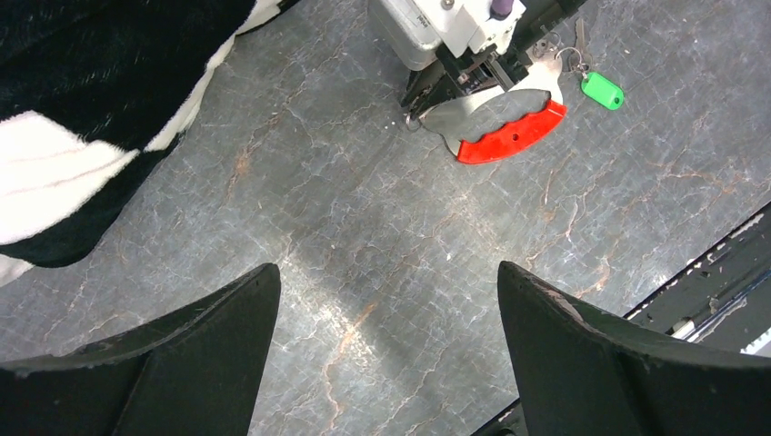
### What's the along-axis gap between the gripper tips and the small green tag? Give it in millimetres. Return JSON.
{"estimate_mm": 253}

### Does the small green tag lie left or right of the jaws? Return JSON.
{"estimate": "right"}

